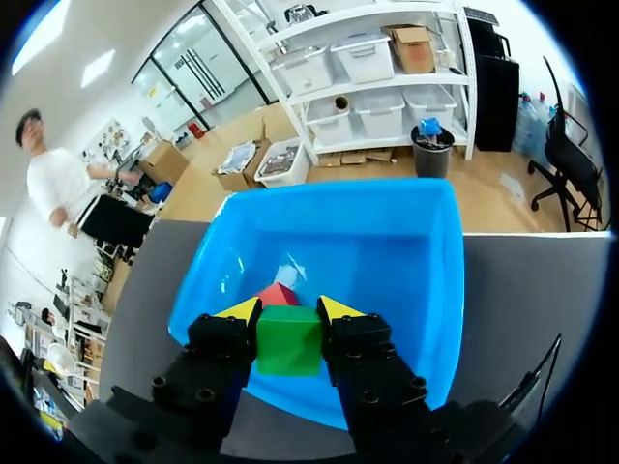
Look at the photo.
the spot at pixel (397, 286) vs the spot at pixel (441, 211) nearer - The spot at pixel (441, 211)
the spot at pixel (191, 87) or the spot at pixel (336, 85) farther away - The spot at pixel (191, 87)
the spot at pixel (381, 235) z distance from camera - 7.4 in
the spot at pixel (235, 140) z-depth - 99.7 in
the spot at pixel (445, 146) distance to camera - 32.1 in
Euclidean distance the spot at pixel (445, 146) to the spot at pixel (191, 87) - 158.7 in
